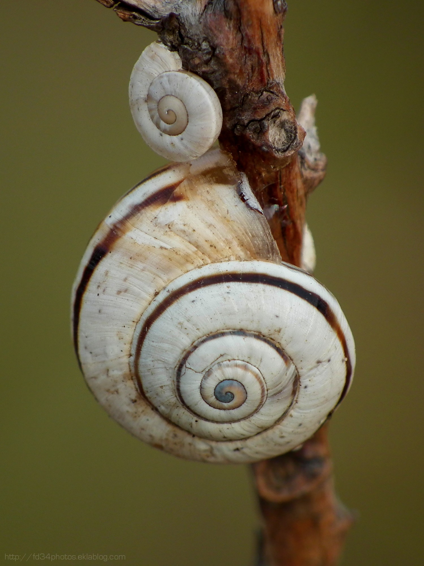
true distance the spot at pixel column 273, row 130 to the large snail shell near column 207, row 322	11 millimeters
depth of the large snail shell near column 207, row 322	38 millimeters
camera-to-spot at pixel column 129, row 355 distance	40 millimeters
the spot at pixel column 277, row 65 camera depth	36 millimeters
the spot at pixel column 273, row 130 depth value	37 millimeters
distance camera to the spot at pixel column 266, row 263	39 millimeters
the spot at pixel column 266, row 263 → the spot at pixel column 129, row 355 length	10 millimeters
